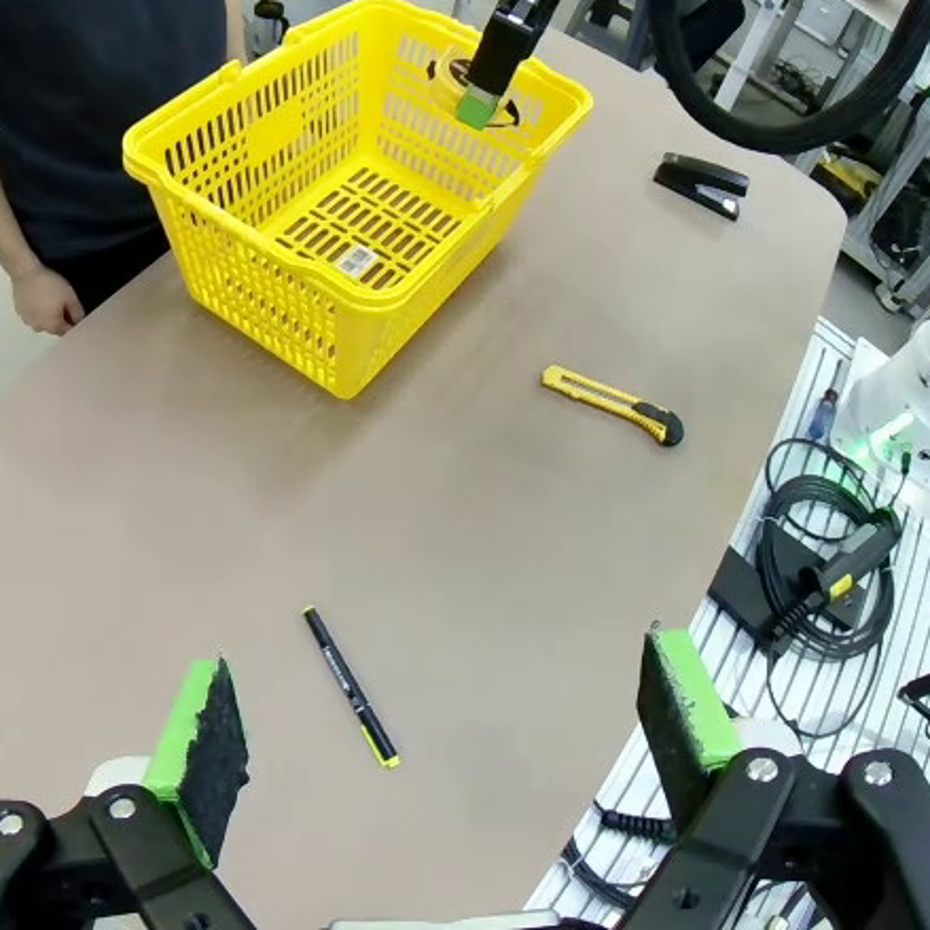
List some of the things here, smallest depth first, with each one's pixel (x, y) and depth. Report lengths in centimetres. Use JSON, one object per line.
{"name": "yellow utility knife", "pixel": [662, 424], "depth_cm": 69.0}
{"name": "black stapler", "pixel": [719, 189], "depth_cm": 87.7}

